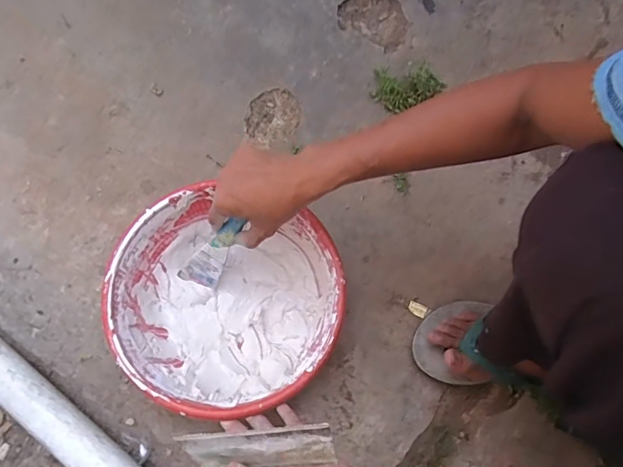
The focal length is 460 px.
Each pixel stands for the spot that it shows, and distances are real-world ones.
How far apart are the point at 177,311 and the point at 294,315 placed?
147 mm

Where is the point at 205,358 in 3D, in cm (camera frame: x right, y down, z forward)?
(-13.0, 15.4, 57.0)

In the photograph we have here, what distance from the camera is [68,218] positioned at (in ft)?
2.054

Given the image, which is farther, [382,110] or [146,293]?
[382,110]

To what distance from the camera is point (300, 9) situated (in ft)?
2.333

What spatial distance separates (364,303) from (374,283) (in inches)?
1.20

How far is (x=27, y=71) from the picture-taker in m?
0.681

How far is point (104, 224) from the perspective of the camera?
62.4 cm

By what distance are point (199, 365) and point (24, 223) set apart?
0.310m

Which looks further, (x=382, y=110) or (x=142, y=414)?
(x=382, y=110)

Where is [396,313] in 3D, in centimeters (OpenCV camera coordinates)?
(11.2, 10.5, 60.8)

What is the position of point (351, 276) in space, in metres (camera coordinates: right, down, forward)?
(0.053, 0.057, 0.616)

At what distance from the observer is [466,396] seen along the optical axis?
58.0 centimetres

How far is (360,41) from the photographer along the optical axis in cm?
71.1

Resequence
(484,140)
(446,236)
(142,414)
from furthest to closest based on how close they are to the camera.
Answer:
(446,236) > (142,414) > (484,140)

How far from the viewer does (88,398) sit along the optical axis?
1.853 ft

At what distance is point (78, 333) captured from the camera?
0.586m

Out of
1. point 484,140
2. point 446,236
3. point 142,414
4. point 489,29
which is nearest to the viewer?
point 484,140

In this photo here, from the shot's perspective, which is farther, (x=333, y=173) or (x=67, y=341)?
(x=67, y=341)

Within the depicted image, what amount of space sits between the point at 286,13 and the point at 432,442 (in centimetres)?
63.8

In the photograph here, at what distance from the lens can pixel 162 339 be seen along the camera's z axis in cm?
56.9

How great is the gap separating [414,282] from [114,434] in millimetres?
415

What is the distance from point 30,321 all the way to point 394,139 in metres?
0.507
